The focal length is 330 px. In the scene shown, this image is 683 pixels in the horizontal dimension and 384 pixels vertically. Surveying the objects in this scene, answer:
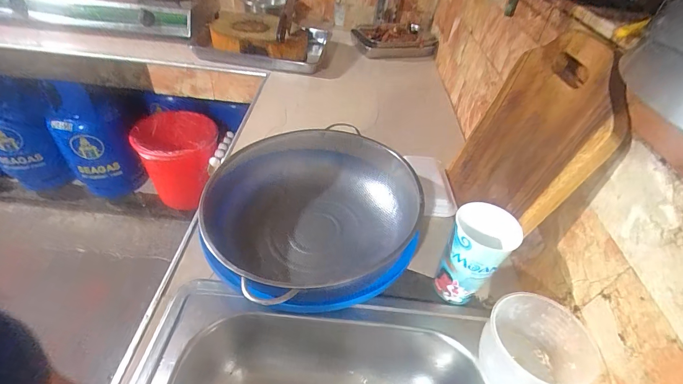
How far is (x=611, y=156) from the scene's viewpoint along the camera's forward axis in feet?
1.322

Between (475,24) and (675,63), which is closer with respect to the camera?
(675,63)

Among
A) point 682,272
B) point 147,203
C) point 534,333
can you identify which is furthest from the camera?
point 147,203

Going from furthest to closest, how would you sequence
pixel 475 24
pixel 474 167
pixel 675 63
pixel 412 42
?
1. pixel 412 42
2. pixel 475 24
3. pixel 474 167
4. pixel 675 63

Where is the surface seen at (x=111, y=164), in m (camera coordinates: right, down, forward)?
(-0.990, -0.120, 1.438)

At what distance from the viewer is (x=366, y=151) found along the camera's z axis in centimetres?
66.5

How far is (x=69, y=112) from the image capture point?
4.228 feet

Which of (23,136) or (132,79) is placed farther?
(23,136)

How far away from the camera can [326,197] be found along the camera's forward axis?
64.4 centimetres

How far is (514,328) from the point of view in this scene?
49.4 cm

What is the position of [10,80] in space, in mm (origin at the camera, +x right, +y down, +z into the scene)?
(-1169, -395, 1180)

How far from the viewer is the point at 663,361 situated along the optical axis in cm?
32.5

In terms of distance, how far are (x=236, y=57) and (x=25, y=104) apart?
840 millimetres

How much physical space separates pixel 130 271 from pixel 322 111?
1.104 m

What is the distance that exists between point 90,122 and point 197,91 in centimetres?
55.7

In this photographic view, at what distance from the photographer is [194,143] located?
152.6 cm

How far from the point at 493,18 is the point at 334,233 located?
0.637 meters

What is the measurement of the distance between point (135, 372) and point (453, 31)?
1.228 m

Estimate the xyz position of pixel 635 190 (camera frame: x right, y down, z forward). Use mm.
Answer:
(331, -1, 376)

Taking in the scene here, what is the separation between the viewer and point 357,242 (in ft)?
1.936

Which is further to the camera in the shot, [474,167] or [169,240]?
[169,240]

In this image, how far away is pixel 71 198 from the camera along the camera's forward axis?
1.564 m

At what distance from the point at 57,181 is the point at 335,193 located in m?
1.527
